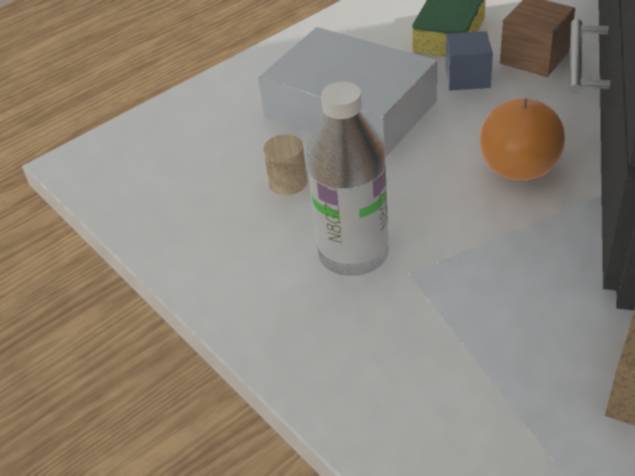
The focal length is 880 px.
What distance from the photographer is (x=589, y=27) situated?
87.2cm

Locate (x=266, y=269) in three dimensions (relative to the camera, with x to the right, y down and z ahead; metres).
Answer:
(-0.045, 0.028, 0.771)

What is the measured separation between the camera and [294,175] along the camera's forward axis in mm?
824

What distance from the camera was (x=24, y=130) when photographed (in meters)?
2.22

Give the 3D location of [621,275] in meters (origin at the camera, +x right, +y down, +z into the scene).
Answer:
(0.240, 0.029, 0.694)

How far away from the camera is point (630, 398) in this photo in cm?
61.0

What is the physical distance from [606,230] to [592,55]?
1.043 ft

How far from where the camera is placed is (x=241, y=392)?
0.70m

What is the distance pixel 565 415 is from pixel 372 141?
24.9 cm

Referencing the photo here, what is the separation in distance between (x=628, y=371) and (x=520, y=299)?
141mm

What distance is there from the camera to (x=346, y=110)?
2.149 ft

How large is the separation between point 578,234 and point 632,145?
17.0 cm

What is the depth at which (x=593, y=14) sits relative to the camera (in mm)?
1022

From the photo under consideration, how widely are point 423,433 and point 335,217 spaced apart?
0.19 m

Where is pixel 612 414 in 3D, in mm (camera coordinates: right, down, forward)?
(212, 126, 630)

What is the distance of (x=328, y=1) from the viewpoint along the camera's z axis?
255.0 cm

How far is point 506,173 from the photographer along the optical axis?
0.80 meters
